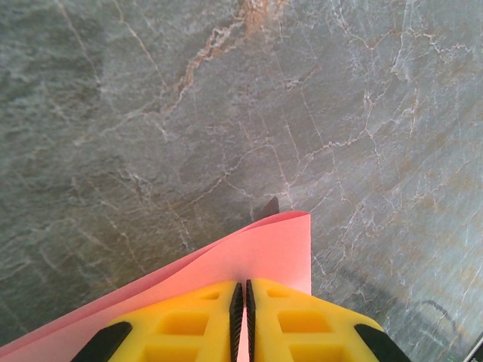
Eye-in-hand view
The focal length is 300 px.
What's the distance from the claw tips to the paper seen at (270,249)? 0.6in
